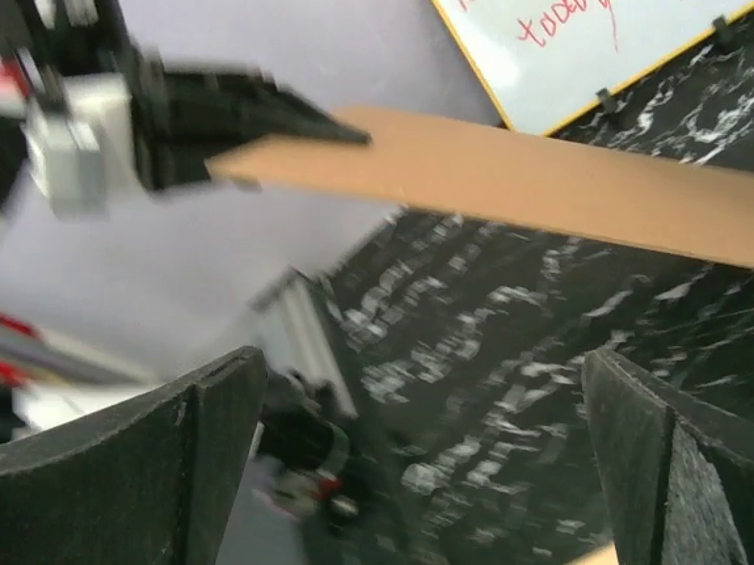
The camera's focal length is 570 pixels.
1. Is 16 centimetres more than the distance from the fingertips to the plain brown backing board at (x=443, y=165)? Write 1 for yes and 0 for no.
0
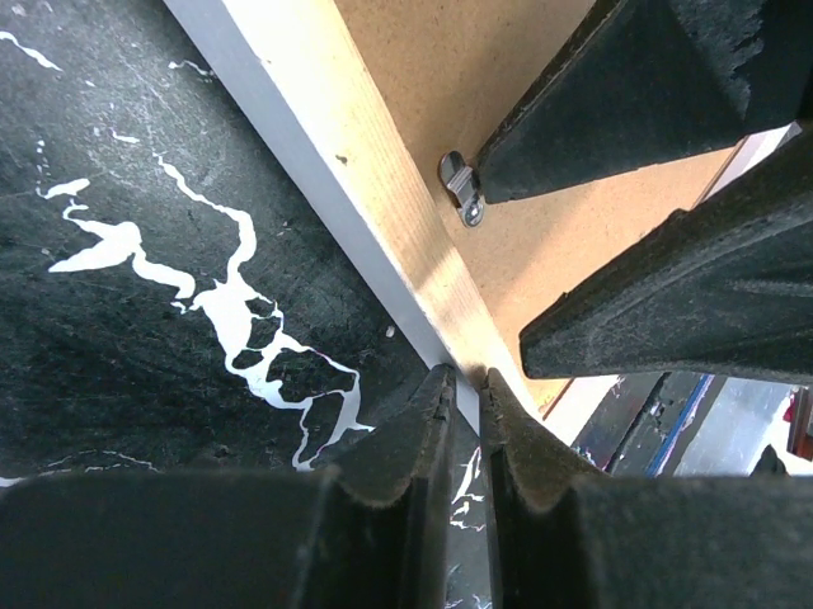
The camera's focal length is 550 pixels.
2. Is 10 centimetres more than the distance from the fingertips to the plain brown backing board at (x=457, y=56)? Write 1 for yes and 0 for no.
1
